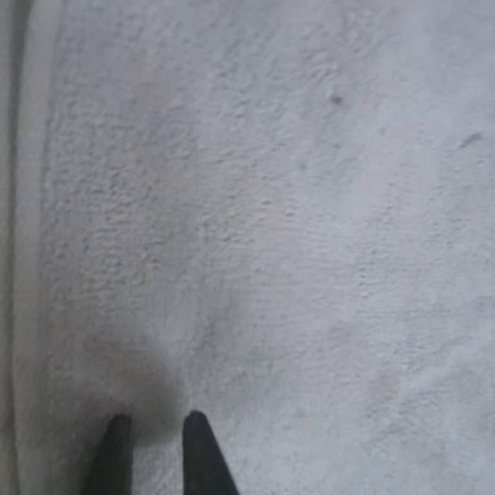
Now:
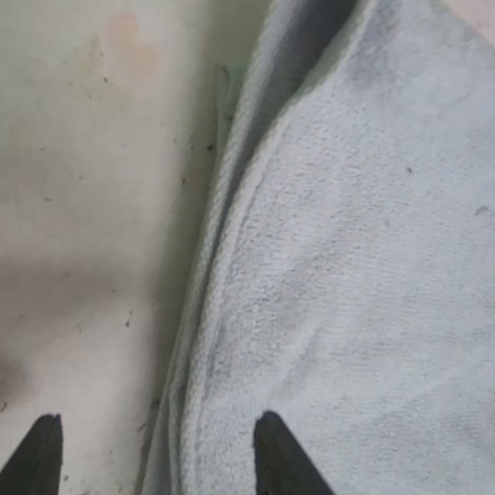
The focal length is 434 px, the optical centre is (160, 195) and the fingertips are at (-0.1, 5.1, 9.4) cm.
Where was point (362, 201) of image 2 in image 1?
[259, 138]
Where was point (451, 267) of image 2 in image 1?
[429, 220]
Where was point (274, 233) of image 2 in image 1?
[105, 186]
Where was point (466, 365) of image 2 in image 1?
[473, 344]
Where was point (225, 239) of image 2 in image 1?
[20, 203]
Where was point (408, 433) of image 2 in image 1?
[409, 447]
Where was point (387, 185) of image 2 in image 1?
[300, 116]
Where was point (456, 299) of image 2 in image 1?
[444, 261]
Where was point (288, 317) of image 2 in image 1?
[160, 304]
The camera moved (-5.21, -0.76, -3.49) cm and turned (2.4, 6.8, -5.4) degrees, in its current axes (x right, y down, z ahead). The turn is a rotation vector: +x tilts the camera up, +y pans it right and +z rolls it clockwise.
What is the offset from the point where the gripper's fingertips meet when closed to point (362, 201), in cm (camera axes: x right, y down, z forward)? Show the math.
In image 1: (259, 138)
Lens distortion: small
Without the rotation = (259, 138) rotated by (-2.4, -6.8, 5.4) degrees = (210, 164)
Parallax in x = 210 − 362 = -152 px
Pixels from centre = 210 − 160 = 50 px
Depth = (focal length × move right − pixels from centre × move ahead) / parallax = (434 × (-5.21) − 50 × (-3.49)) / (-152) = (-2261.14 − (-174.5)) / (-152) = -2086.64 / (-152) = 13.7 cm
Right of the camera = (x − centre x) × depth / focal length = (362 − 160) × 13.7 / 434 = 6.4 cm
Down from the camera = (y − centre y) × depth / focal length = (201 − 195) × 13.7 / 434 = 0.2 cm
From the fingertips = (right, down, depth) − fingertips = (6.4, 0.2, 13.7) − (-0.1, 5.1, 9.4) = (6.5, -4.9, 4.3) cm
Between the fingers? no
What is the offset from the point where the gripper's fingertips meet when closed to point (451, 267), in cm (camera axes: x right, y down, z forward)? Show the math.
In image 1: (429, 220)
Lens distortion: small
Without the rotation = (429, 220) rotated by (-2.4, -6.8, 5.4) degrees = (359, 258)
Parallax in x = 359 − 451 = -92 px
Pixels from centre = 359 − 160 = 199 px
Depth = (focal length × move right − pixels from centre × move ahead) / parallax = (434 × (-5.21) − 199 × (-3.49)) / (-92) = (-2261.14 − (-694.51)) / (-92) = -1566.63 / (-92) = 17.0 cm
Right of the camera ≈ 11.5 cm
Down from the camera ≈ 2.6 cm
From the fingertips = (right, down, depth) − fingertips = (11.5, 2.6, 17.0) − (-0.1, 5.1, 9.4) = (11.6, -2.5, 7.6) cm
Between the fingers? no
